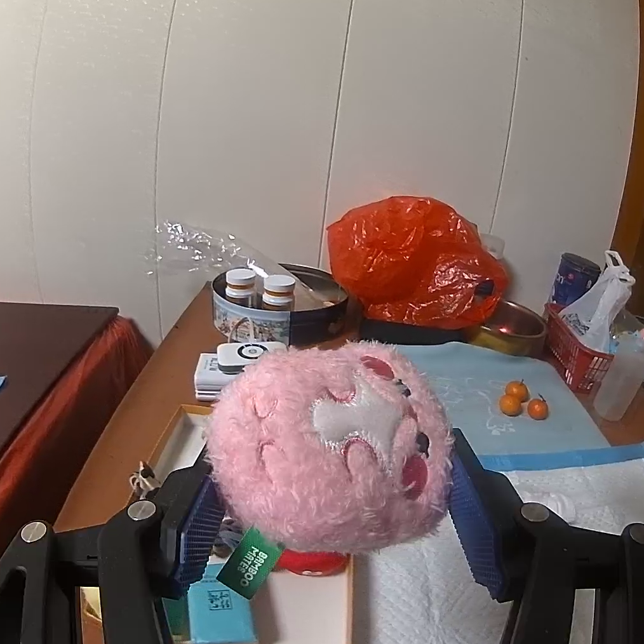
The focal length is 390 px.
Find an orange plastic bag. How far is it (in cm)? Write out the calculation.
Location: (413, 260)
Opposite edges: (408, 323), (425, 197)
Apparent size = sqrt((425 - 408)**2 + (323 - 197)**2) = 127 px
Physical size ~ 22.5 cm
Distance from the camera = focal length * physical size / apparent size = 390 * 22.5 / 127 = 69.1 cm
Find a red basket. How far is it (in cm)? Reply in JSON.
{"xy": [582, 366], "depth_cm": 60.9}
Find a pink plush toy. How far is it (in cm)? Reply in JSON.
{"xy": [328, 449], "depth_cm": 8.7}
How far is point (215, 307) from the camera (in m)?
0.689
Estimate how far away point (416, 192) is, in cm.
81.2
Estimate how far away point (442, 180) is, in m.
0.800
